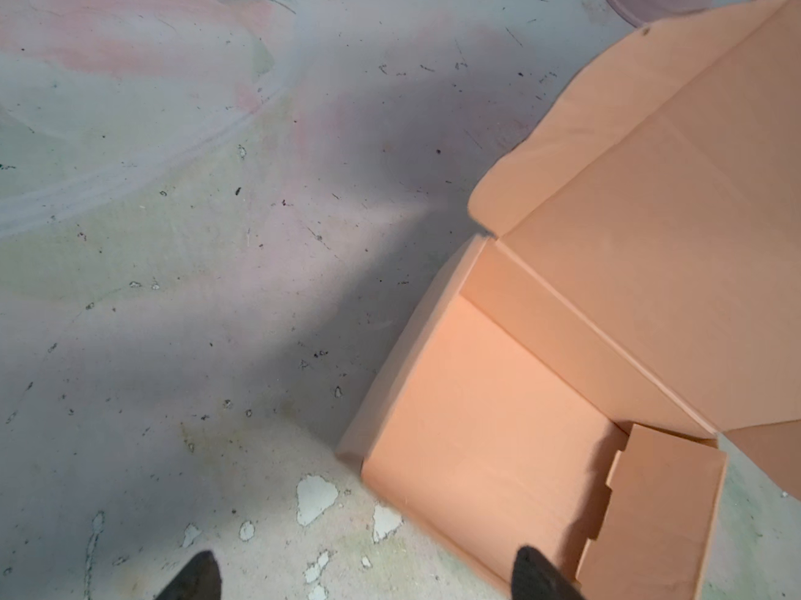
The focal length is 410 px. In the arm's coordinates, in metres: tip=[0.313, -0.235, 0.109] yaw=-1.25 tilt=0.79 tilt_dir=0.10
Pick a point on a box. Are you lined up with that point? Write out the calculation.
Box: at (715, 276)
Where the gripper would land if lowered straight down: (309, 518)
Offset right in the picture ~ 0.125 m
Offset up in the picture ~ 0.079 m
Picture right, in the arm's axes = (cos(yaw), sin(yaw)) = (cos(-1.25), sin(-1.25)) = (0.315, -0.949)
Picture up, in the arm's axes = (-sin(yaw), cos(yaw)) = (0.949, 0.315)
Move = offset right * picture right + offset up * picture up = 0.125 * (0.315, -0.949) + 0.079 * (0.949, 0.315) = (0.114, -0.094) m
Target = tip + move = (0.313, -0.235) + (0.114, -0.094) = (0.427, -0.329) m
Length of the move = sqrt(0.114**2 + (-0.094)**2) = 0.148 m
Lined up (within 0.02 m)? 0.148 >= 0.02, so no
